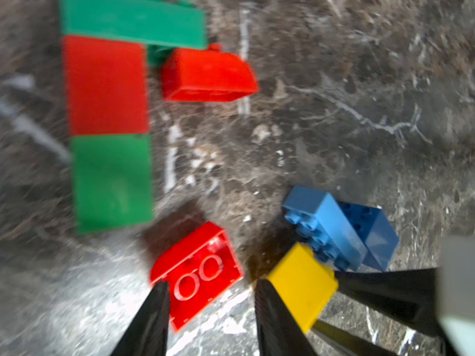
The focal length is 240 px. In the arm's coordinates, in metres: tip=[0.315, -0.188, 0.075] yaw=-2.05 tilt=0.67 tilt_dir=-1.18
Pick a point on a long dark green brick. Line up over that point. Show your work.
Long dark green brick: at (131, 18)
Where the gripper would land: (175, 254)
Gap right in the image ≈ -0.026 m
Gap up in the image ≈ 0.108 m
Image right, in the arm's axes = (cos(yaw), sin(yaw)) = (cos(-2.05), sin(-2.05)) = (-0.461, -0.887)
Image up, in the arm's axes = (-sin(yaw), cos(yaw)) = (0.887, -0.461)
Move = gap right × image right + gap up × image up = -0.026 × (-0.461, -0.887) + 0.108 × (0.887, -0.461) = (0.108, -0.027) m
Goal = tip + move = (0.315, -0.188) + (0.108, -0.027) = (0.423, -0.215) m
Length of the move = √(0.108² + (-0.027)²) = 0.111 m
Lined up already (within 0.02 m)? 0.111 ≥ 0.02, so no
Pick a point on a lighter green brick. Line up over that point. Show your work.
Lighter green brick: at (113, 182)
Where the gripper would land: (175, 254)
Gap right in the image ≈ -0.033 m
Gap up in the image ≈ 0.039 m
Image right, in the arm's axes = (cos(yaw), sin(yaw)) = (cos(-2.05), sin(-2.05)) = (-0.461, -0.887)
Image up, in the arm's axes = (-sin(yaw), cos(yaw)) = (0.887, -0.461)
Move = gap right × image right + gap up × image up = -0.033 × (-0.461, -0.887) + 0.039 × (0.887, -0.461) = (0.050, 0.011) m
Goal = tip + move = (0.315, -0.188) + (0.050, 0.011) = (0.365, -0.177) m
Length of the move = √(0.050² + 0.011²) = 0.051 m
Lined up already (within 0.02 m)? 0.051 ≥ 0.02, so no
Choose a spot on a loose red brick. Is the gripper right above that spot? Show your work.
Loose red brick: at (198, 277)
Where the gripper would land: (175, 254)
Gap right in the image ≈ 0.014 m
Gap up in the image ≈ -0.014 m
Image right, in the arm's axes = (cos(yaw), sin(yaw)) = (cos(-2.05), sin(-2.05)) = (-0.461, -0.887)
Image up, in the arm's axes = (-sin(yaw), cos(yaw)) = (0.887, -0.461)
Move = gap right × image right + gap up × image up = 0.014 × (-0.461, -0.887) + (-0.014) × (0.887, -0.461) = (-0.019, -0.006) m
Goal = tip + move = (0.315, -0.188) + (-0.019, -0.006) = (0.296, -0.194) m
Length of the move = √((-0.019)² + (-0.006)²) = 0.01992 m
Lined up (within 0.02 m)? 0.01992 < 0.02, so yes
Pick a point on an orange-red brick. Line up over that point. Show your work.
Orange-red brick: at (207, 73)
Where the gripper would land: (175, 254)
Gap right in the image ≈ 0.012 m
Gap up in the image ≈ 0.090 m
Image right, in the arm's axes = (cos(yaw), sin(yaw)) = (cos(-2.05), sin(-2.05)) = (-0.461, -0.887)
Image up, in the arm's axes = (-sin(yaw), cos(yaw)) = (0.887, -0.461)
Move = gap right × image right + gap up × image up = 0.012 × (-0.461, -0.887) + 0.090 × (0.887, -0.461) = (0.074, -0.052) m
Goal = tip + move = (0.315, -0.188) + (0.074, -0.052) = (0.389, -0.240) m
Length of the move = √(0.074² + (-0.052)²) = 0.090 m
Lined up already (within 0.02 m)? 0.090 ≥ 0.02, so no
